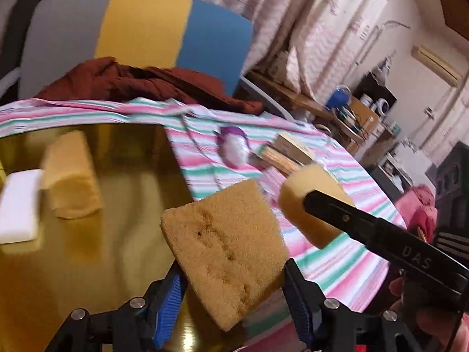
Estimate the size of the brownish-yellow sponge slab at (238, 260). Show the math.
Real size: about 6.5 cm
Edge pixels: (203, 198), (261, 301)
Size in the image = sqrt((261 - 203)^2 + (301 - 198)^2) = 118 px
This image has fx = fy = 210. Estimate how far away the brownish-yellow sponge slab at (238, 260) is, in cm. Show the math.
Depth = focal length * real size / size in the image = 210 * 6.5 / 118 = 11.6 cm
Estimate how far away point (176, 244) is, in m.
0.106
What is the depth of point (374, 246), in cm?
10.3
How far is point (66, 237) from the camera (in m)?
0.163
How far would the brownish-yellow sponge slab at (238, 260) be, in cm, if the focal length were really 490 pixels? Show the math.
Depth = focal length * real size / size in the image = 490 * 6.5 / 118 = 27.0 cm
